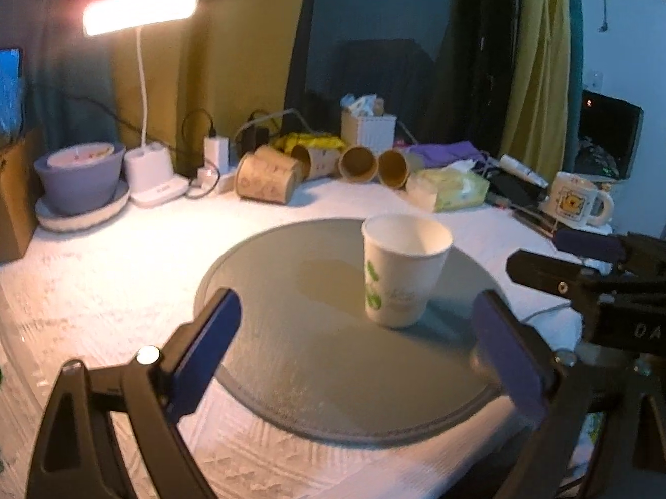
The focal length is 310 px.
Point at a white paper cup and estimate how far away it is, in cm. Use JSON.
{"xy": [406, 270], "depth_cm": 21.7}
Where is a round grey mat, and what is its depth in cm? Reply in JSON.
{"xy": [306, 367], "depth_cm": 20.5}
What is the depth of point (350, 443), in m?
0.152
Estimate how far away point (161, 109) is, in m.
0.427
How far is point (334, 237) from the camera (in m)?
0.389
